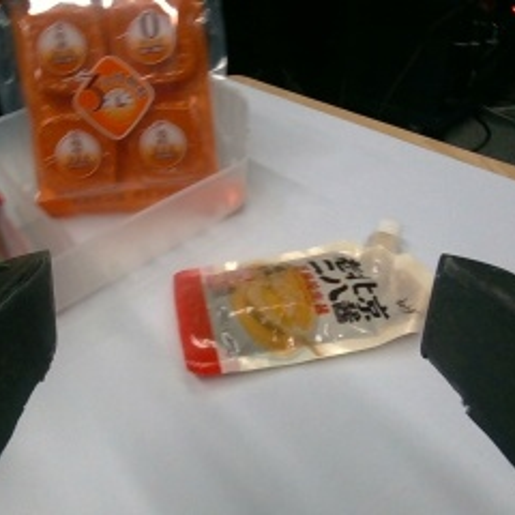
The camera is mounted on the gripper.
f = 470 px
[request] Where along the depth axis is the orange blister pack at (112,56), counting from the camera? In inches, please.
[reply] That's 13.8 in.
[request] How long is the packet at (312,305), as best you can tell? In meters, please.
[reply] Somewhere around 0.159 m.
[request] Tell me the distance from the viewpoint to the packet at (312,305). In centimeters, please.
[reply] 28.1 cm or so.
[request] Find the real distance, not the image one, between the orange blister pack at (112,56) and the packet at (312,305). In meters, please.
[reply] approx 0.234 m
